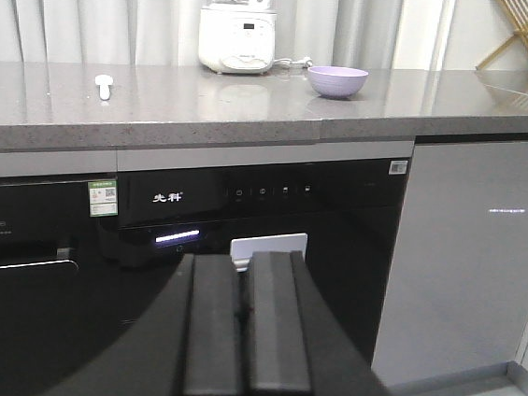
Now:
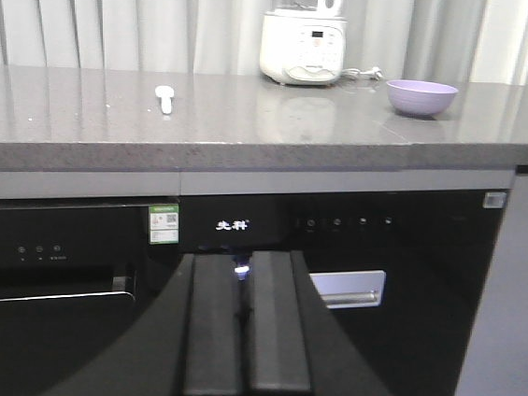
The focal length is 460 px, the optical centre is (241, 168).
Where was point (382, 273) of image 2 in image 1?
[305, 235]
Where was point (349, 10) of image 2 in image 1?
[280, 4]
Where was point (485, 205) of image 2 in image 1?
[390, 172]
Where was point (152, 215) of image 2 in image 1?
[92, 190]
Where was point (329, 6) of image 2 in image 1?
[259, 0]
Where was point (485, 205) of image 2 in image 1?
[390, 171]
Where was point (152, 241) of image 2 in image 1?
[93, 214]
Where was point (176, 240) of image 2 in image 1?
[115, 212]
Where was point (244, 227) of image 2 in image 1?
[178, 198]
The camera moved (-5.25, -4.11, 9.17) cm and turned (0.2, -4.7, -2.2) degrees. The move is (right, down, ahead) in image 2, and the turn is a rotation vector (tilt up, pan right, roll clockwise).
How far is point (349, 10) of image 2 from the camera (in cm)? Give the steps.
Match in image 1: (280, 4)
Lens distortion: small
Corrected for the turn = (280, 4) rotated by (-0.2, 4.7, 2.2) degrees = (325, 6)
Parallax in x = 325 − 349 = -24 px
Pixels from centre = 325 − 241 = 84 px
Depth = (focal length × move right − pixels from centre × move ahead) / parallax = (460 × (-5.25) − 84 × 9.17) / (-24) = (-2415 − 770.28) / (-24) = -3185.28 / (-24) = 132.7 cm
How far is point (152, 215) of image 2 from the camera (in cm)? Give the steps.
Match in image 1: (92, 190)
Lens distortion: small
Corrected for the turn = (92, 190) rotated by (-0.2, 4.7, 2.2) degrees = (132, 186)
Parallax in y = 186 − 215 = -29 px
Pixels from centre = 186 − 168 = 18 px
Depth = (focal length × move down − pixels from centre × move ahead) / parallax = (460 × (-4.11) − 18 × 9.17) / (-29) = (-1890.6 − 165.06) / (-29) = -2055.66 / (-29) = 70.9 cm
